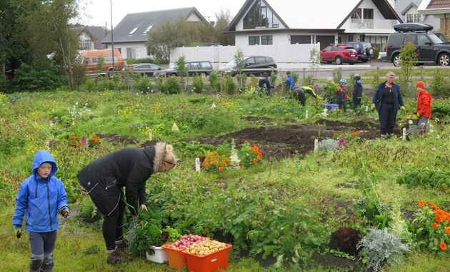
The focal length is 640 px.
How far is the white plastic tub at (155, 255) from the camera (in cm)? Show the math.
Edges: (145, 255), (166, 255)
Actual size across the line of sight ≈ 24.9 cm
Size in pixels = 166 − 145 = 21 px
Distance from the camera = focal length × actual size / size in pixels = 640 × 24.9 / 21 = 758.9 cm
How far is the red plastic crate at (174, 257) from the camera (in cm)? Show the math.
Edges: (170, 242), (179, 269)
Actual size across the line of sight ≈ 31.9 cm
Size in pixels = √((179 − 170)² + (269 − 242)²) = 28 px
Distance from the camera = focal length × actual size / size in pixels = 640 × 31.9 / 28 = 729.1 cm
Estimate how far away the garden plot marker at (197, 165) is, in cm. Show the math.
Edges: (197, 157), (198, 171)
Actual size across the line of sight ≈ 25.5 cm
Size in pixels = √((198 − 197)² + (171 − 157)²) = 14 px
Distance from the camera = focal length × actual size / size in pixels = 640 × 25.5 / 14 = 1165.7 cm
